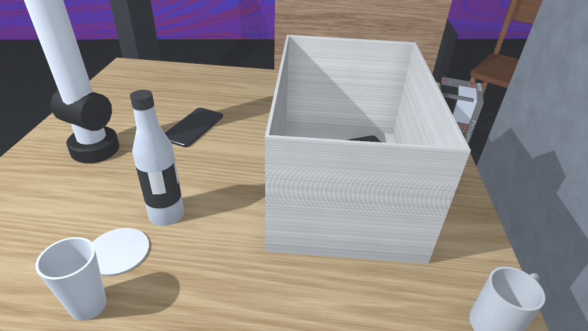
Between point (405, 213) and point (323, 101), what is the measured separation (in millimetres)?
394

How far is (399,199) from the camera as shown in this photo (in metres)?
0.556

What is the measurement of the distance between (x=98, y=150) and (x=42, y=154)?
5.20 inches

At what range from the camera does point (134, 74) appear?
3.728 ft

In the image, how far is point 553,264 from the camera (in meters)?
0.882

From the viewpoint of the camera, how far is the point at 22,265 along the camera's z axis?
0.601 metres

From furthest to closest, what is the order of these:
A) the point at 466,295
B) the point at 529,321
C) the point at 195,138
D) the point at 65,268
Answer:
1. the point at 195,138
2. the point at 466,295
3. the point at 65,268
4. the point at 529,321

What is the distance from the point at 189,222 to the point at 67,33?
0.381 meters

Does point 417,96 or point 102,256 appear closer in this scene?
point 102,256

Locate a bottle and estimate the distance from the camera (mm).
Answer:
(155, 163), 599 mm

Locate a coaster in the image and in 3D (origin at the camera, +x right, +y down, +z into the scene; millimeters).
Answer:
(121, 250), at (-271, 133, 626)

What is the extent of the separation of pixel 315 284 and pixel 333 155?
0.205 meters

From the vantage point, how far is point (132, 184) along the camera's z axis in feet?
2.489

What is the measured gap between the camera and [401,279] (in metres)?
0.608

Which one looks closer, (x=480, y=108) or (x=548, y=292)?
(x=480, y=108)

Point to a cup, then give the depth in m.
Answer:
[77, 285], 0.485 m

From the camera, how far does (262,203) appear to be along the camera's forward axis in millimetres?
729

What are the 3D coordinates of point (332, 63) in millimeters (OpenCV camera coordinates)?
(80, -214, 835)

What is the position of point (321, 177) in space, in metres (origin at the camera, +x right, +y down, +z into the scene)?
(0.038, 0.016, 0.541)

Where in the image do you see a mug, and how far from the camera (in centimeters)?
(513,291), 54.4 centimeters

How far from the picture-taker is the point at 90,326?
52.8 centimetres
